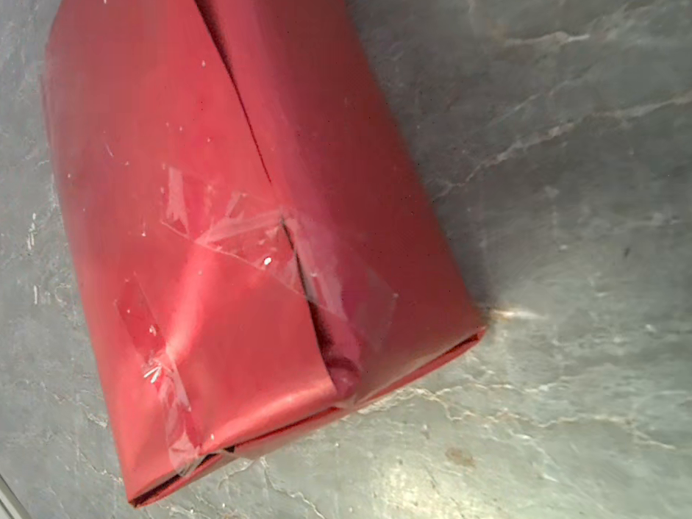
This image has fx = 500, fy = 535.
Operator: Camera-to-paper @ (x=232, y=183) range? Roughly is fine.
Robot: around 0.14 metres
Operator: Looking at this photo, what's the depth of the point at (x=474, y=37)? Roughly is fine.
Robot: around 0.19 metres
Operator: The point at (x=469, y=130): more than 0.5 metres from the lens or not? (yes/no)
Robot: no
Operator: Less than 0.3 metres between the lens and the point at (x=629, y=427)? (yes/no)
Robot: yes
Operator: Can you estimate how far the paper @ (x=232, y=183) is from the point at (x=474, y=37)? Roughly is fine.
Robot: around 0.10 metres
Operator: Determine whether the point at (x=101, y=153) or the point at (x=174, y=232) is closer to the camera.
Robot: the point at (x=174, y=232)
